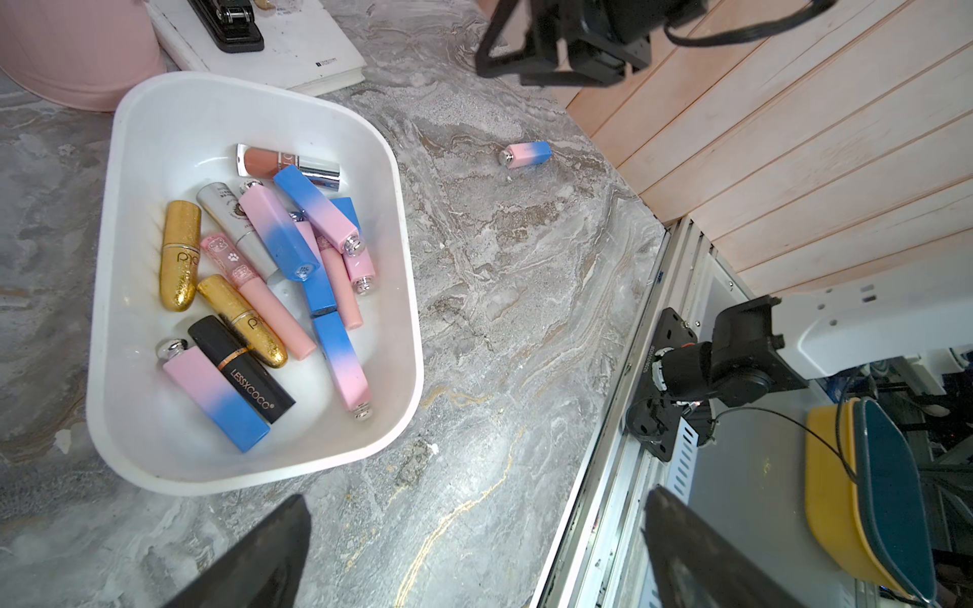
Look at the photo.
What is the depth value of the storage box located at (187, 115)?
22.9 cm
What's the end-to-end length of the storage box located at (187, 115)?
24.4 cm
